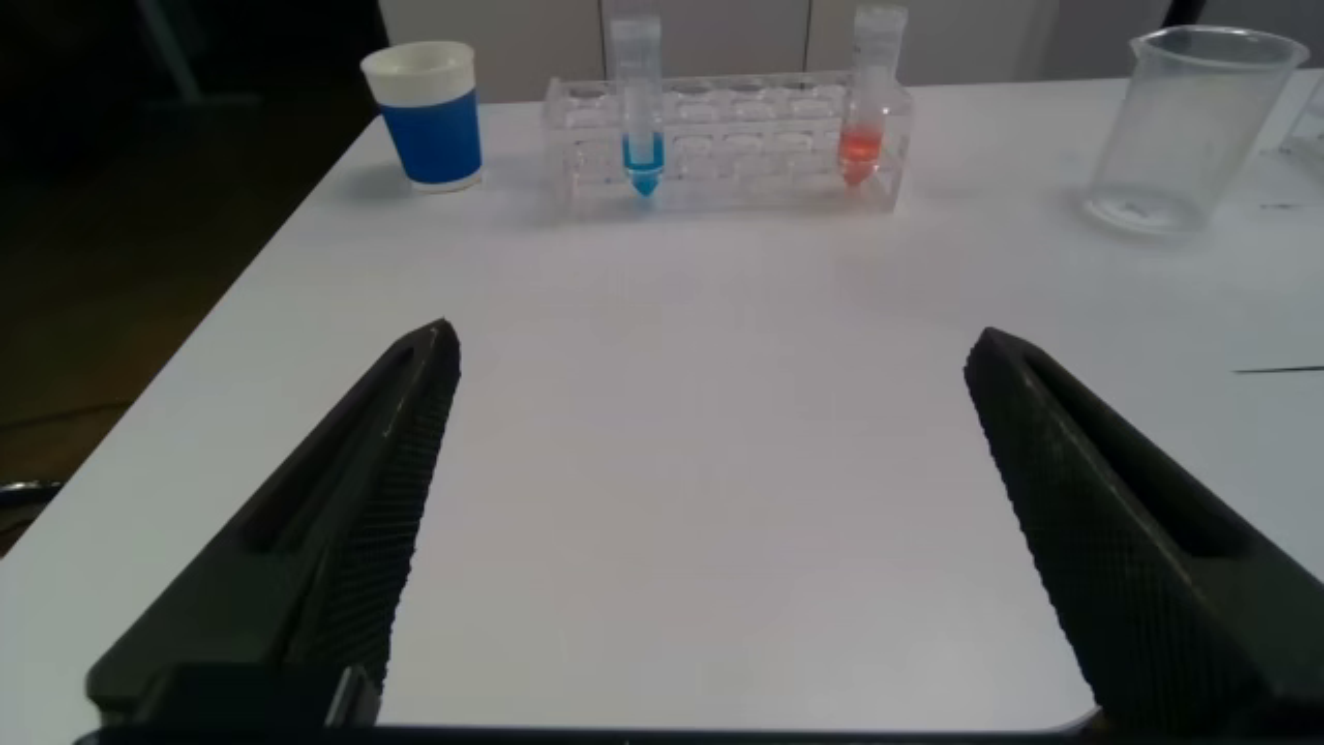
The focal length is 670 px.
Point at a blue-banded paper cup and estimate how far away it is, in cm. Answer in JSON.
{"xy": [420, 73], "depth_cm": 44.1}
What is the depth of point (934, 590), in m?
0.245
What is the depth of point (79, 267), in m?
1.929
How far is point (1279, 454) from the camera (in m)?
0.288
